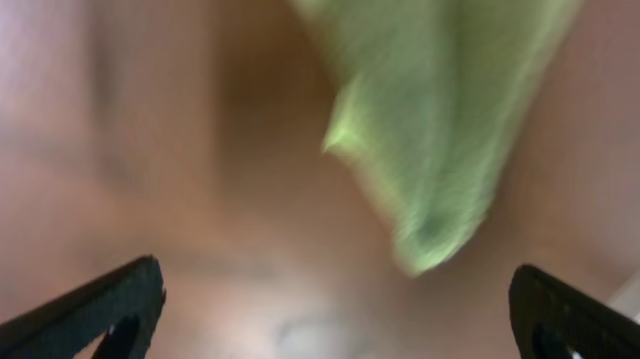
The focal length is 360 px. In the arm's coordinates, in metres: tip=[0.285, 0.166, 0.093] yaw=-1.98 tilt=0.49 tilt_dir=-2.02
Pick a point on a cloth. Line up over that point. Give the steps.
Cloth: at (439, 32)
Where the gripper would land: (233, 145)
Error right in the image ≈ 0.122 m
Error up in the image ≈ 0.050 m
Image right, in the arm's axes = (cos(yaw), sin(yaw)) = (cos(-1.98), sin(-1.98)) = (-0.398, -0.917)
Image up, in the arm's axes = (-sin(yaw), cos(yaw)) = (0.917, -0.398)
Move = error right × image right + error up × image up = 0.122 × (-0.398, -0.917) + 0.050 × (0.917, -0.398) = (-0.003, -0.132) m
Goal = tip + move = (0.285, 0.166) + (-0.003, -0.132) = (0.282, 0.034) m
Distance to move = √((-0.003)² + (-0.132)²) = 0.132 m
Already lined up (within 0.02 m)? 0.132 ≥ 0.02, so no
